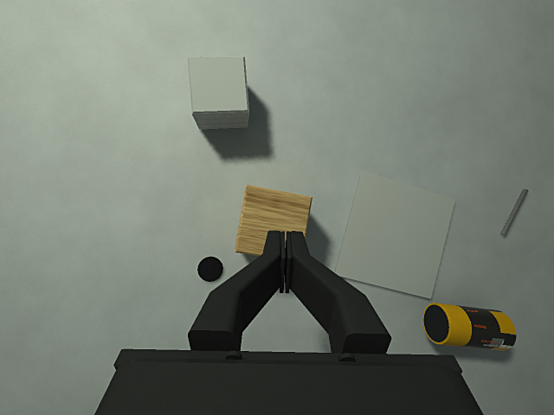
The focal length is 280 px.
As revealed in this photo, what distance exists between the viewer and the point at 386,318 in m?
0.249

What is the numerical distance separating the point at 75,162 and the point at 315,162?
0.620 ft

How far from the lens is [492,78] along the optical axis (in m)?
0.265

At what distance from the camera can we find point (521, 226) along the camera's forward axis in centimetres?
26.9

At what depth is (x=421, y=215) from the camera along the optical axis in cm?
25.1

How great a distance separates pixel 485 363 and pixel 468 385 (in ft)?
0.084

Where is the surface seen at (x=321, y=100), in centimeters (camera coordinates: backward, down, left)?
(-24.1, -9.2, -3.8)

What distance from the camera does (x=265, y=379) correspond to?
7.6 cm

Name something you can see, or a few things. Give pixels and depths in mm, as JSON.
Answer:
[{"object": "block", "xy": [218, 92], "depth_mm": 191}, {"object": "battery", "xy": [468, 327], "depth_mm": 225}, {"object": "cube", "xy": [269, 217], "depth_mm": 189}, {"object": "coin", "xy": [209, 269], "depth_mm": 226}, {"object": "tile", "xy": [395, 235], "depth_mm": 247}]

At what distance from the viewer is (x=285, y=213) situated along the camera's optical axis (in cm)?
19.0

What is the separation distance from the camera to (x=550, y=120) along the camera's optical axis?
27.4 centimetres

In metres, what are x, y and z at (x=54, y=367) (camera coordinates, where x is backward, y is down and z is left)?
(-0.212, 0.122, 0.169)

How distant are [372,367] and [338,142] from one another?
19.5 centimetres

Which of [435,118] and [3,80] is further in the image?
[435,118]

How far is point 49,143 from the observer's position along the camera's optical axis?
212 mm

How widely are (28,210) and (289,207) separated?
195 millimetres

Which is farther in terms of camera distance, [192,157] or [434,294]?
[434,294]
